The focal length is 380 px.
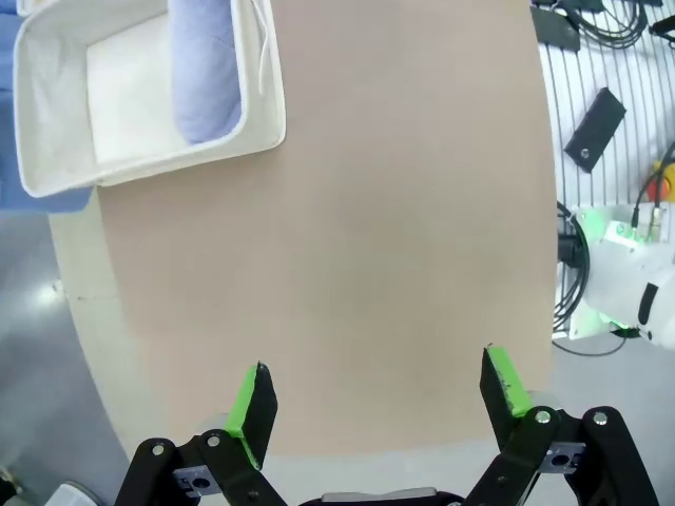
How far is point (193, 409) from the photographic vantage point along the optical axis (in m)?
0.525

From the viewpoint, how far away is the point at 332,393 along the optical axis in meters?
0.501

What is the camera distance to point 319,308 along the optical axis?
1.548 feet

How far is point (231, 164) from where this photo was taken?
1.430 ft

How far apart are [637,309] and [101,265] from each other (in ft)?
5.810

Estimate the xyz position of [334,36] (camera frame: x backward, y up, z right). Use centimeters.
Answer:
(-39.1, 25.6, -0.2)

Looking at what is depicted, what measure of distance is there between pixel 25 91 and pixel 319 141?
1.199 ft

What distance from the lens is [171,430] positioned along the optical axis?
0.541 meters

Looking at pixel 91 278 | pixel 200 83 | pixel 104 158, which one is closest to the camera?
pixel 200 83

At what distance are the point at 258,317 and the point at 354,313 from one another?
0.123m

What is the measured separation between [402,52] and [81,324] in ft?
5.941

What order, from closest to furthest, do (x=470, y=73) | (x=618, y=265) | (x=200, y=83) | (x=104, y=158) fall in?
(x=200, y=83), (x=470, y=73), (x=104, y=158), (x=618, y=265)

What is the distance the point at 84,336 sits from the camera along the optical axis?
5.071ft

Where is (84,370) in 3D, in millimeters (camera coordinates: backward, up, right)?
(-1617, -583, -1299)

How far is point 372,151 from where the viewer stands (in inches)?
16.59

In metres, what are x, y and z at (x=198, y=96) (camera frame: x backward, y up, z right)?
(-0.330, 0.155, -0.132)

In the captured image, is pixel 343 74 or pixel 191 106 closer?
pixel 191 106

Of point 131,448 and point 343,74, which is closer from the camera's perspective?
point 343,74

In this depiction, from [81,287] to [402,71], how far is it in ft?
5.540

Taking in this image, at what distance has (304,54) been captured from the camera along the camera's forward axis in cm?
39.8

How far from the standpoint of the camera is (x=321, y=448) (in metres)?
0.528

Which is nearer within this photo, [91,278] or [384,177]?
[384,177]

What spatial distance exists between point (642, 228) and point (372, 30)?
53.7 centimetres
